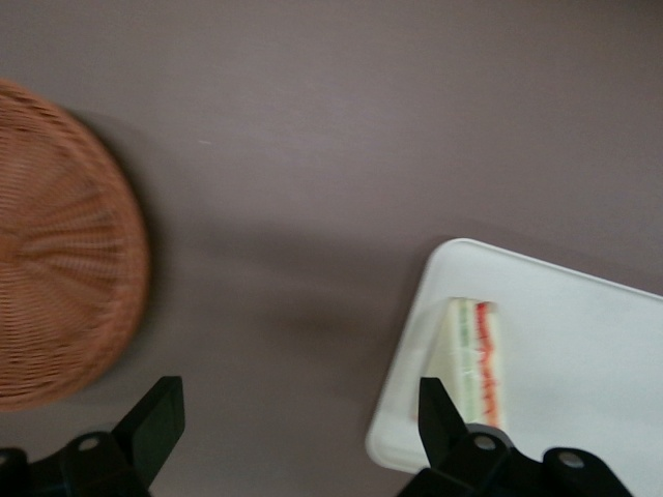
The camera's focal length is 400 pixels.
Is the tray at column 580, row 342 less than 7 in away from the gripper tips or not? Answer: No
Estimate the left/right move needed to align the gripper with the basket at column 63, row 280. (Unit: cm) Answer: Approximately 25 cm left.
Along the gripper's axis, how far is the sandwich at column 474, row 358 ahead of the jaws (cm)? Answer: About 20 cm, forward only.
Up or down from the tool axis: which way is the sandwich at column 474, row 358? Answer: It's down.
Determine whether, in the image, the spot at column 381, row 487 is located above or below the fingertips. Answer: The spot at column 381, row 487 appears below the fingertips in the image.
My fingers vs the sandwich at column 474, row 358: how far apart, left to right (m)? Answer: Should be 0.14 m right.
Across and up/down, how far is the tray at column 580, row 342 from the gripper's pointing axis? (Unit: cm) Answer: It's 28 cm right and 9 cm down.
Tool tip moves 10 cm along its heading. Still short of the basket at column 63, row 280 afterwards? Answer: Yes
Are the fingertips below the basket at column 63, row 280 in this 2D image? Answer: Yes.
